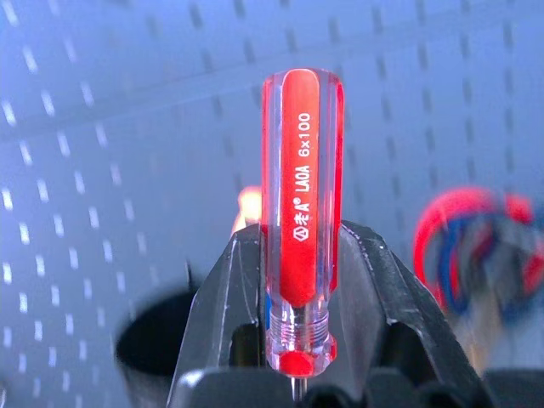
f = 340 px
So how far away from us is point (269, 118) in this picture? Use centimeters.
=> 9.8 centimetres.
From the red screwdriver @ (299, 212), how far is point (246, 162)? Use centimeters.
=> 12.3 centimetres.
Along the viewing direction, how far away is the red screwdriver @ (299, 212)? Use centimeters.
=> 9.4 centimetres.
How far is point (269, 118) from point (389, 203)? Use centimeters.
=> 14.4 centimetres.
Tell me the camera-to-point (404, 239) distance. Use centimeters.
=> 22.4 centimetres.
